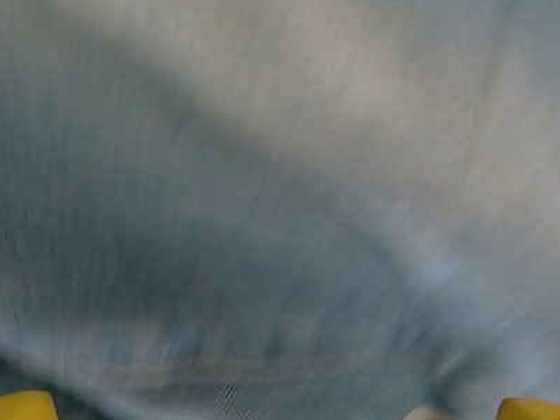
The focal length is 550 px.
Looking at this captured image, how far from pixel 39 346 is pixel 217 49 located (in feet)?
0.324

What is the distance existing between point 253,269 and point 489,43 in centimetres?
12.8

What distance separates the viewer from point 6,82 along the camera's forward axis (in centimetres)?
13.8

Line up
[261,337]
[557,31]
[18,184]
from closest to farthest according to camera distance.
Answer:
[18,184]
[261,337]
[557,31]

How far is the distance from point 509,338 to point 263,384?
119 mm

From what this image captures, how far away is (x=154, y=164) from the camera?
0.158 m

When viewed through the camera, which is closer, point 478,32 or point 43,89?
point 43,89

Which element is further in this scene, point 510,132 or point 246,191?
point 510,132

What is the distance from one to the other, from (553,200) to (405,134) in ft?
0.293

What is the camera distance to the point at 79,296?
0.151 meters

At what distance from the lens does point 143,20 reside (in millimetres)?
153

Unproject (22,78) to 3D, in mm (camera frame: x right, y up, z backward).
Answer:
(-66, 34, -140)

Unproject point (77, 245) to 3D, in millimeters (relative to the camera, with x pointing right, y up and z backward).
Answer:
(-56, -10, -149)

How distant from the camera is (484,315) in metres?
0.228

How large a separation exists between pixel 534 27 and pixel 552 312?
0.125 metres

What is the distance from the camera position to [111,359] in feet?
0.517

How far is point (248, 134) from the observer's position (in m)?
0.171

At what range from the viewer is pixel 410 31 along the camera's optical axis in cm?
19.5

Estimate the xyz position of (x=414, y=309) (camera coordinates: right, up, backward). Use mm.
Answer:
(52, -38, -210)

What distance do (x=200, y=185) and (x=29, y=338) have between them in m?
0.064

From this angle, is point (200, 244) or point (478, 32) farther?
point (478, 32)

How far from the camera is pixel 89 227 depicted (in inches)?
5.92

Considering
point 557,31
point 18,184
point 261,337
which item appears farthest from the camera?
point 557,31
